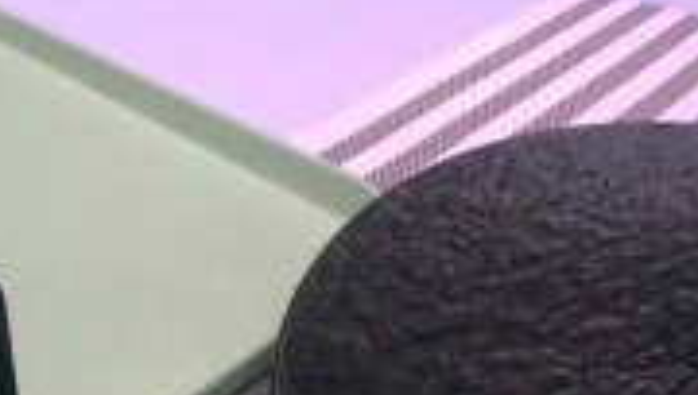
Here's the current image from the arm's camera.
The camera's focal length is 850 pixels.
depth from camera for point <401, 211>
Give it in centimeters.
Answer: 23.4
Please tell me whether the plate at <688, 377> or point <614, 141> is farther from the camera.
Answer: point <614, 141>
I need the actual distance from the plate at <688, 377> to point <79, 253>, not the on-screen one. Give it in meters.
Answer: 0.175
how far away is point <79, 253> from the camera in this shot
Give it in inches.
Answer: 10.1
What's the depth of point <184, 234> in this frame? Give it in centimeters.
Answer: 26.3
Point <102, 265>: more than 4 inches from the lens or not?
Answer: Yes.
